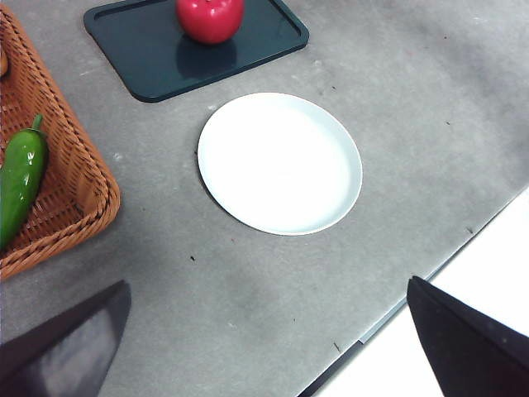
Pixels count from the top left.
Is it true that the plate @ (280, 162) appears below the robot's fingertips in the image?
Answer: no
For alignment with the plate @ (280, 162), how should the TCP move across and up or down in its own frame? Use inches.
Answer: right by 0.4, down by 1.6
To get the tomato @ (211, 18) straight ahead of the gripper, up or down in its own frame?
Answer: up
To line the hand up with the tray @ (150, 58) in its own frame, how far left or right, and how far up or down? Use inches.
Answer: left by 5.9, up by 2.8
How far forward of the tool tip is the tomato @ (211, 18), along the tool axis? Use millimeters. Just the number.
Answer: 392
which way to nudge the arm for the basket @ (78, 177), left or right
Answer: left
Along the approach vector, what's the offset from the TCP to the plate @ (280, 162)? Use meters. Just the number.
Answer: 0.312
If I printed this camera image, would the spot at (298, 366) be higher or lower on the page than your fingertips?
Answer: lower
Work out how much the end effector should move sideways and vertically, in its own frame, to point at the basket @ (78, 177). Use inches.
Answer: left by 6.7, down by 1.1
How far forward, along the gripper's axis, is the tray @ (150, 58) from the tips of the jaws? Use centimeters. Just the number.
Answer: 38.8
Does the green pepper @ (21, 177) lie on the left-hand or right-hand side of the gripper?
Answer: left
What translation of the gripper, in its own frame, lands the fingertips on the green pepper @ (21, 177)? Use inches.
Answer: left by 8.5, down by 1.0, forward by 8.1
